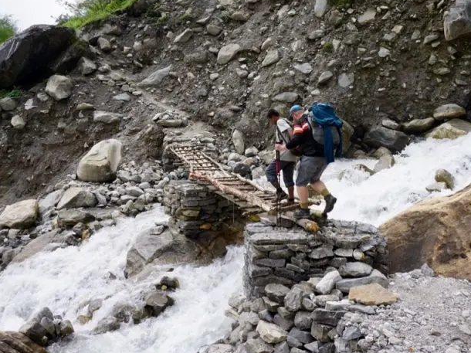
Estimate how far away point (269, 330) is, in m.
4.85
